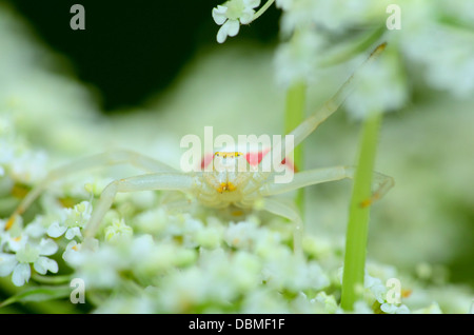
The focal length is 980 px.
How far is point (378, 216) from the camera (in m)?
0.086
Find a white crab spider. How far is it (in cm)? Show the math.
Pixel: (220, 177)
Edge pixels: (18, 205), (388, 177)
Span in the image = √((388 − 18)² + (205 − 177)²) = 371 px
Actual span ≈ 2.4 cm
Depth = focal length × actual span ÷ span in the image = 980 × 2.4 ÷ 371 = 6.3 cm
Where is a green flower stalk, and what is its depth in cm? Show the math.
Pixel: (360, 213)
Edge pixels: (348, 310), (375, 112)
Span in the image = √((375 − 348)² + (310 − 112)²) = 200 px
Actual span ≈ 1.1 cm
Depth = focal length × actual span ÷ span in the image = 980 × 1.1 ÷ 200 = 5.4 cm
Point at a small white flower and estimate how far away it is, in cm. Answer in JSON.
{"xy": [72, 221], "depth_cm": 5.8}
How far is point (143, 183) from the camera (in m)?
0.062
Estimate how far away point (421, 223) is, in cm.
8.5
